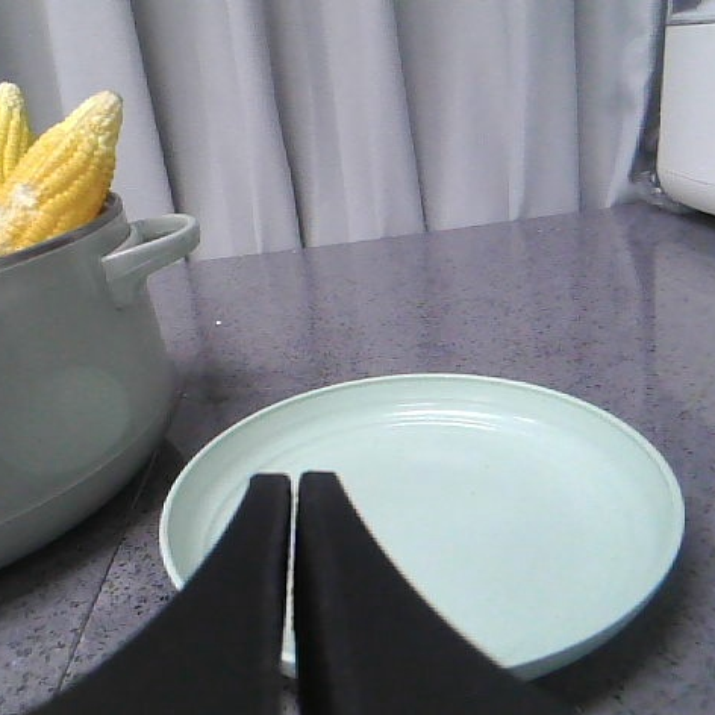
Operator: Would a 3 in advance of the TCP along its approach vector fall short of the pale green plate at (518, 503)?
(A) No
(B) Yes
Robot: (B)
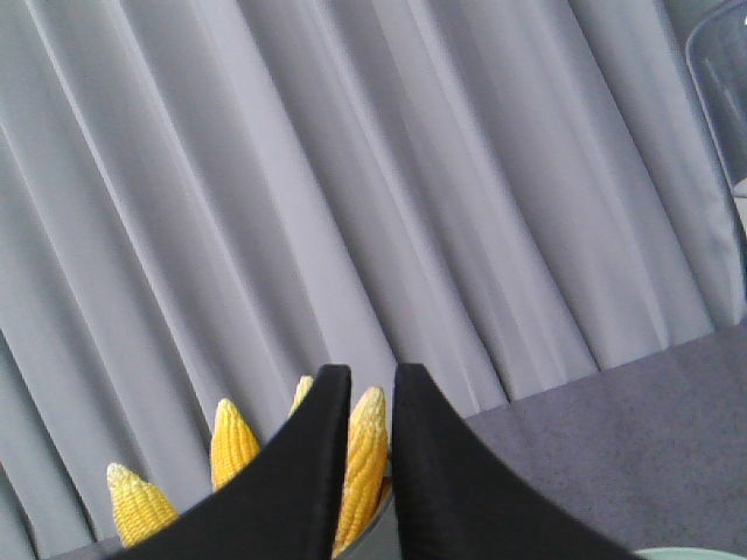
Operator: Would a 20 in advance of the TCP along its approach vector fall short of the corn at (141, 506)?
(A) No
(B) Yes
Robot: (A)
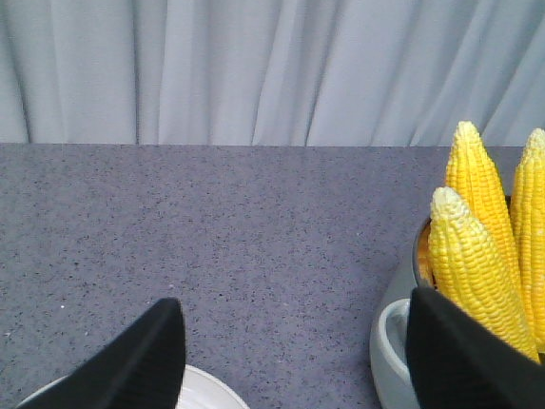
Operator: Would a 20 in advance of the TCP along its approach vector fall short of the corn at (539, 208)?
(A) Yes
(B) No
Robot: (B)
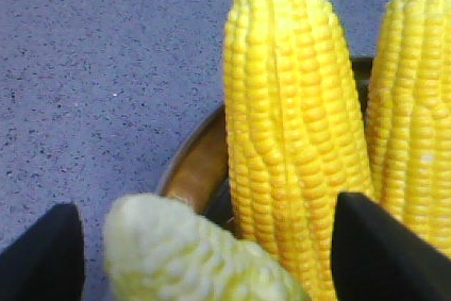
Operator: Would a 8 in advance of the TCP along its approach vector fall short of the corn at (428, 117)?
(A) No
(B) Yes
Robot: (A)
